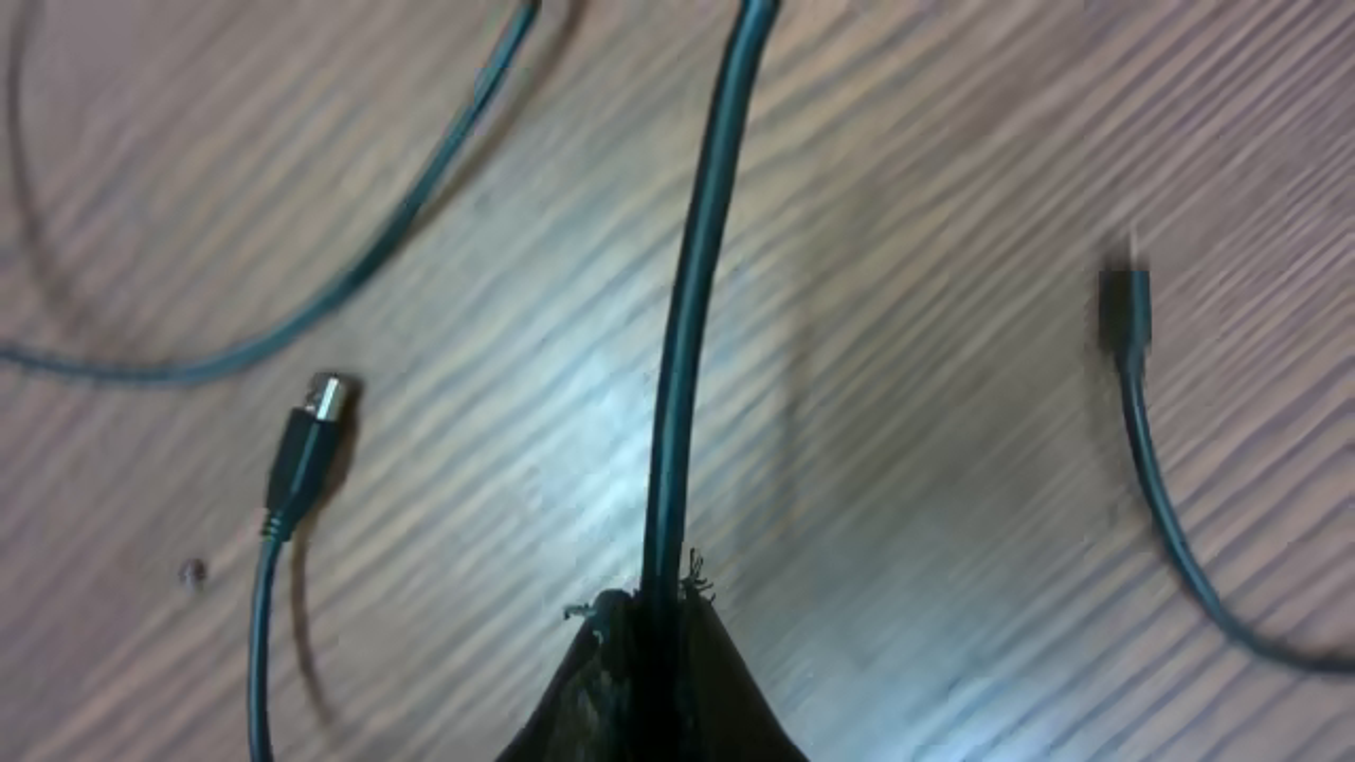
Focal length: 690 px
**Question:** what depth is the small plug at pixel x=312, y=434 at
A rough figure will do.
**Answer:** Approximately 8 in

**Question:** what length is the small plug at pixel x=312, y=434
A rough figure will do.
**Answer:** Approximately 2 in

